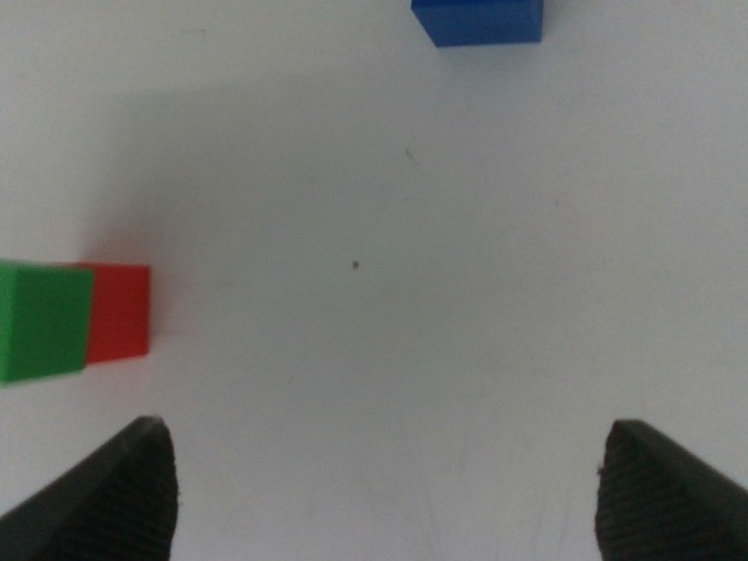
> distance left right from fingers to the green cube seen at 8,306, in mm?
The horizontal offset in the image from the tool tip to the green cube seen at 8,306 is 140 mm to the left.
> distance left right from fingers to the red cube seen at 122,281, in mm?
The horizontal offset in the image from the tool tip to the red cube seen at 122,281 is 121 mm to the left.
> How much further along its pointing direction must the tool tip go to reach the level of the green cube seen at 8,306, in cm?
For the fingertips to be even with the green cube seen at 8,306, the arm must advance 15.4 cm.
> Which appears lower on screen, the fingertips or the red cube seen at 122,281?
In the image, the fingertips appear lower than the red cube seen at 122,281.
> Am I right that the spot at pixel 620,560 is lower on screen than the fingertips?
Yes.
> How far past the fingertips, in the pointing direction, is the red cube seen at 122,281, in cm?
For the fingertips to be even with the red cube seen at 122,281, the arm must advance 23.1 cm.
